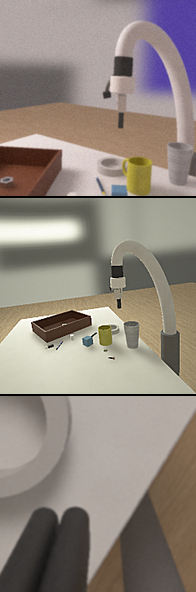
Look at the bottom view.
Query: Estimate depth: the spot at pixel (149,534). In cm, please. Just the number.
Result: 58.6
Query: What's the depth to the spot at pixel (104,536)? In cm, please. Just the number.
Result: 25.6
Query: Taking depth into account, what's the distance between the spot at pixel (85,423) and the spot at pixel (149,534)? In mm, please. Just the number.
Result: 391
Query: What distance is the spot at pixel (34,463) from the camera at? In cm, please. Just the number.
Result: 21.3
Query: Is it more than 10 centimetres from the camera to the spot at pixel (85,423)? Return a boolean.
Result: True
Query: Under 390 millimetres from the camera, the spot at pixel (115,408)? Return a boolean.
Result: True
